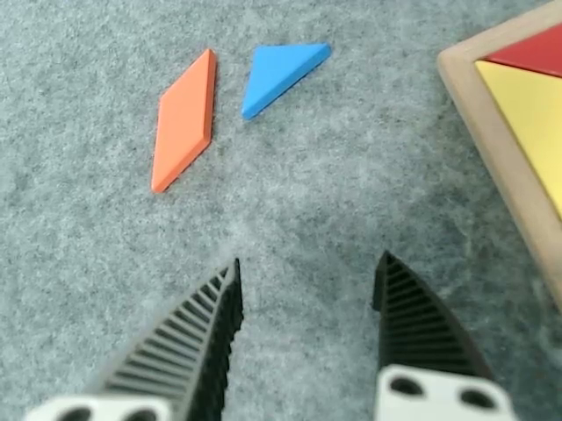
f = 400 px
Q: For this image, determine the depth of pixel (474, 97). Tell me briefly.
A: In this image, the depth of pixel (474, 97) is roughly 15.2 cm.
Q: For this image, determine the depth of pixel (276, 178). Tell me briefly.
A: In this image, the depth of pixel (276, 178) is roughly 18.7 cm.
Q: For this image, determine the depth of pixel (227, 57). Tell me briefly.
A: In this image, the depth of pixel (227, 57) is roughly 21.5 cm.
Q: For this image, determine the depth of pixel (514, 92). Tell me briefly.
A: In this image, the depth of pixel (514, 92) is roughly 14.5 cm.
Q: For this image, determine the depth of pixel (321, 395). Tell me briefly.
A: In this image, the depth of pixel (321, 395) is roughly 16.1 cm.
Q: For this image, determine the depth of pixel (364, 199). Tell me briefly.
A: In this image, the depth of pixel (364, 199) is roughly 17.0 cm.
